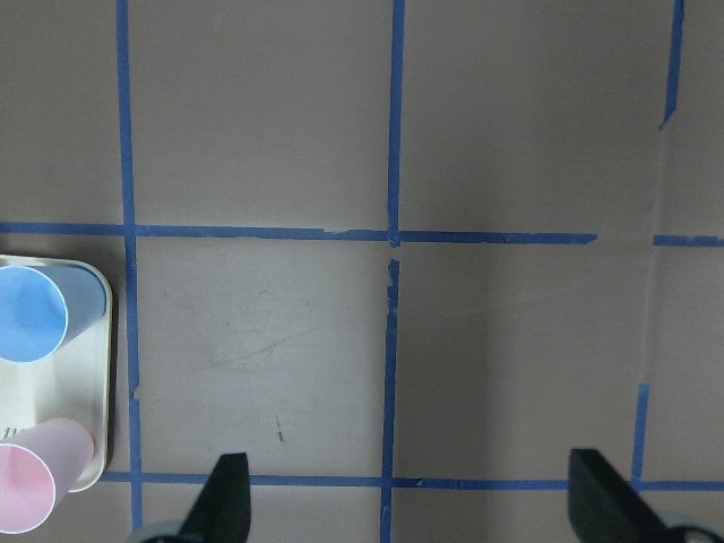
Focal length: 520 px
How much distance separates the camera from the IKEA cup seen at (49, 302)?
around 46.9 centimetres
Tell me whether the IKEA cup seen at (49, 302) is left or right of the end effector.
left
